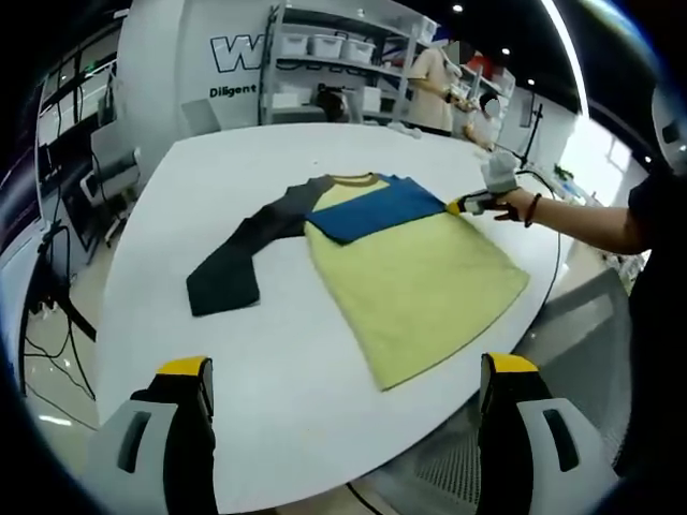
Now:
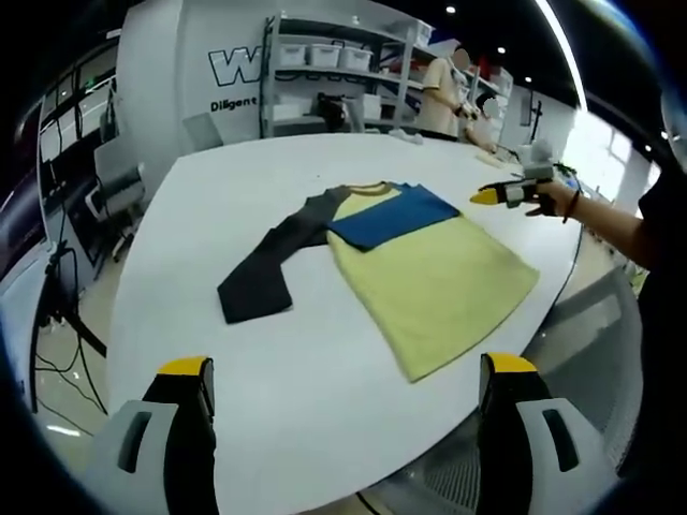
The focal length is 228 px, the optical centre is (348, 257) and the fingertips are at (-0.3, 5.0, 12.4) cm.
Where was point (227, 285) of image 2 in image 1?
[195, 277]
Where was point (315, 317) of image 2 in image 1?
[284, 313]
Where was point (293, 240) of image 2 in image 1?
[268, 231]
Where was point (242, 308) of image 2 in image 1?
[209, 301]
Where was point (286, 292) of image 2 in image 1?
[254, 286]
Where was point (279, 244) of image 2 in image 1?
[253, 234]
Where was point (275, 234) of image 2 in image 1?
[249, 224]
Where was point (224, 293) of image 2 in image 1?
[192, 284]
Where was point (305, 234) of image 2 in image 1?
[281, 225]
